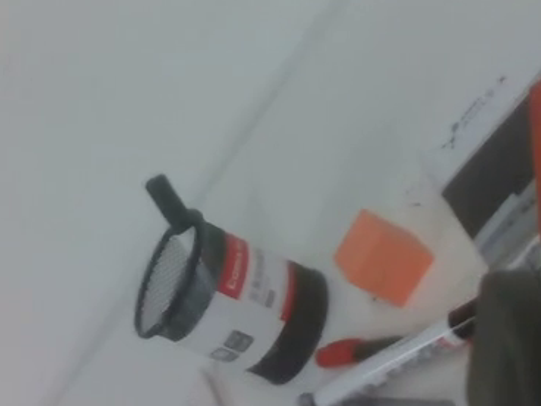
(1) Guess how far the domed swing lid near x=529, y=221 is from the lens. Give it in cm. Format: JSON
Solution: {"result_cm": null}
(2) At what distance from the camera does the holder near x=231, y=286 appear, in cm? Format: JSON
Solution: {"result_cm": 55.8}
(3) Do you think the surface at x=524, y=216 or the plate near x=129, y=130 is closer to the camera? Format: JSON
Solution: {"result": null}
